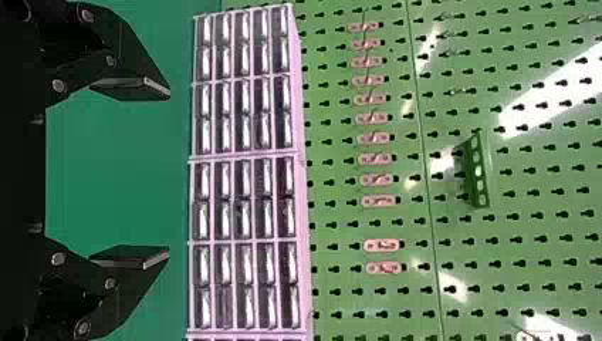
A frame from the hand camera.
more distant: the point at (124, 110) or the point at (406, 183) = The point at (406, 183).
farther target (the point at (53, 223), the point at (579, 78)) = The point at (579, 78).
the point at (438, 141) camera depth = 71.2 cm.
